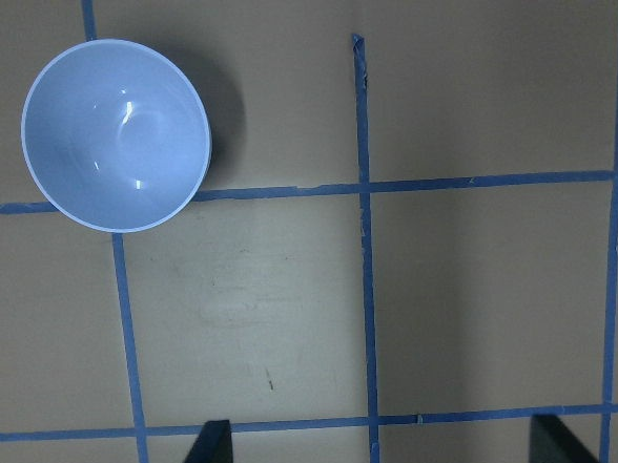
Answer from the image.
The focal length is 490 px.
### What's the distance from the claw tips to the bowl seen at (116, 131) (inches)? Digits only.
15.5

